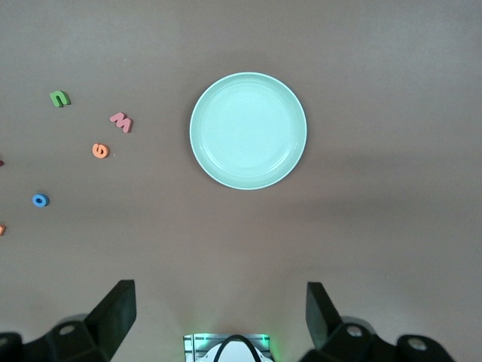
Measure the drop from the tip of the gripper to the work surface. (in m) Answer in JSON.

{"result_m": 0.382}

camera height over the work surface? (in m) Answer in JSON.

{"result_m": 0.519}

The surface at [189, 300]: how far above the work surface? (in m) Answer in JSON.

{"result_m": 0.000}

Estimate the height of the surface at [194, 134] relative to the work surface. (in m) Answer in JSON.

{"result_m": 0.020}

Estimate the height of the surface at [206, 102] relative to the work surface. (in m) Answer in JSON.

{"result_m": 0.015}

